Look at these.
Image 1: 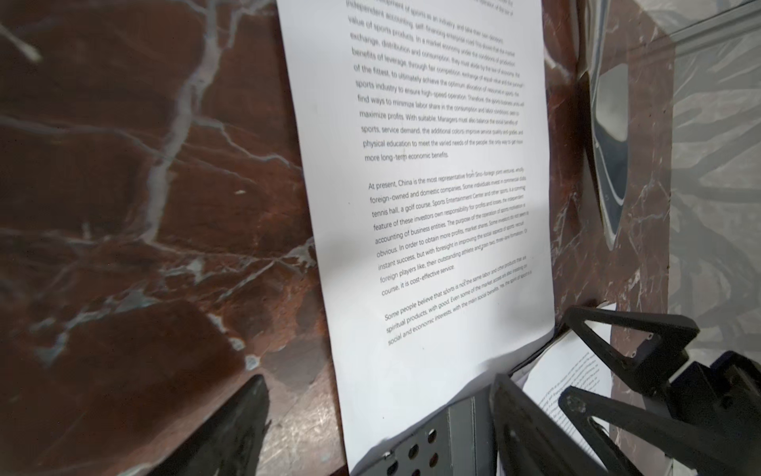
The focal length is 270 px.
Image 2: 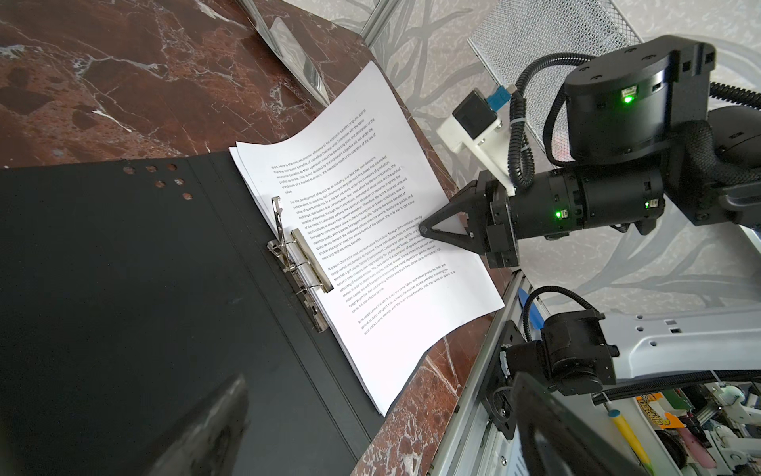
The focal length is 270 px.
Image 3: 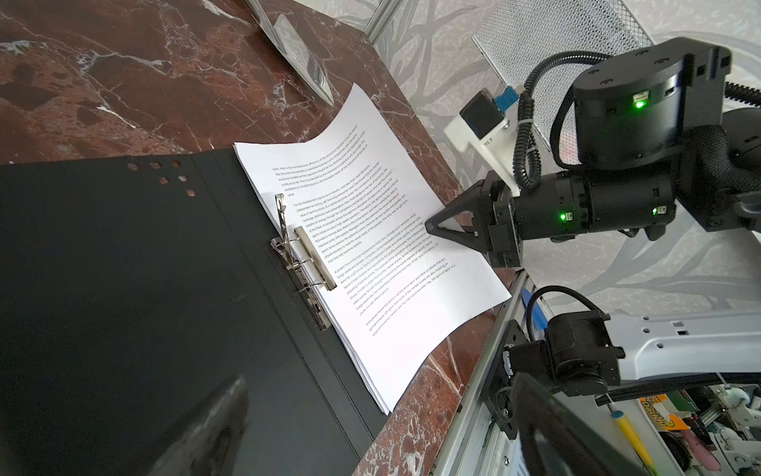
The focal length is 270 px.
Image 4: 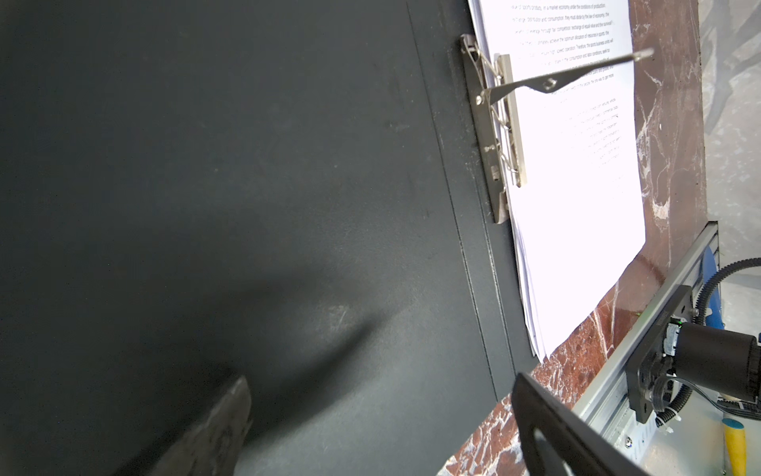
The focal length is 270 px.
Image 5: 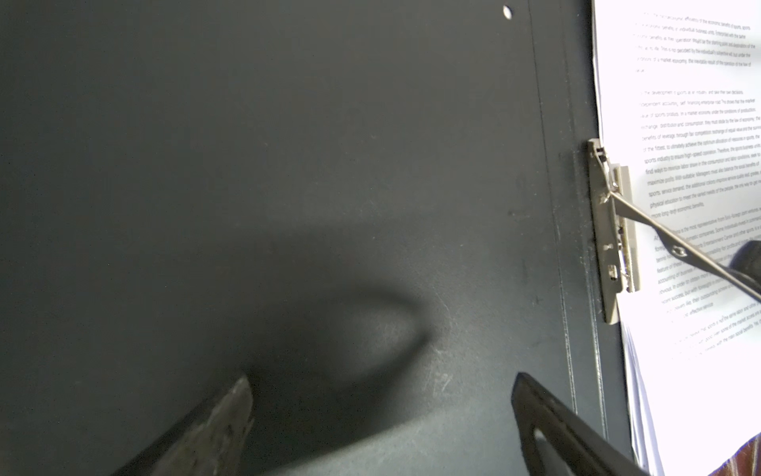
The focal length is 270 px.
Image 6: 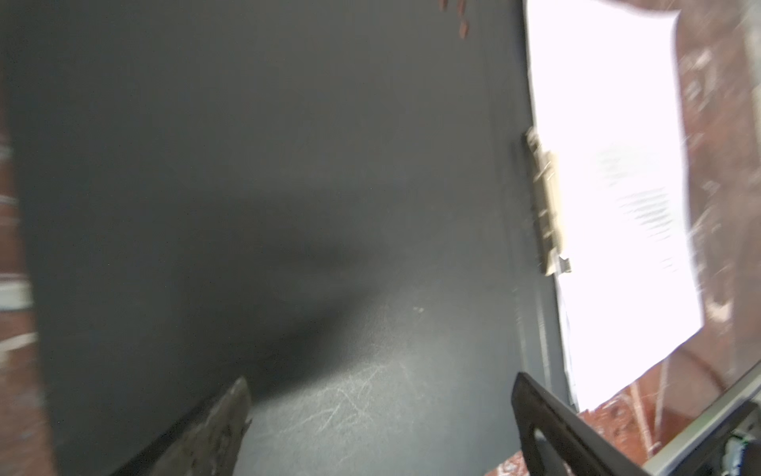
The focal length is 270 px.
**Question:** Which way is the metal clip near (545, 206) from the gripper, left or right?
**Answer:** right

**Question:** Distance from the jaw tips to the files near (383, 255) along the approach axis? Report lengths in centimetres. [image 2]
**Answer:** 23.3 cm

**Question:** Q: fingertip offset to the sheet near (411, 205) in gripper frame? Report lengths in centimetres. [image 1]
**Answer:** right by 1.9 cm, up by 3.6 cm, forward by 7.6 cm

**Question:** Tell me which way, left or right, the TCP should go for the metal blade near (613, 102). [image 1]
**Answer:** right

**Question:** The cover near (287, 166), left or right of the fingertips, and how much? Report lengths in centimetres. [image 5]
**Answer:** left by 3.4 cm

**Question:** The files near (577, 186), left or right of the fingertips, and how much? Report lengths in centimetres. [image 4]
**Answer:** right by 15.8 cm

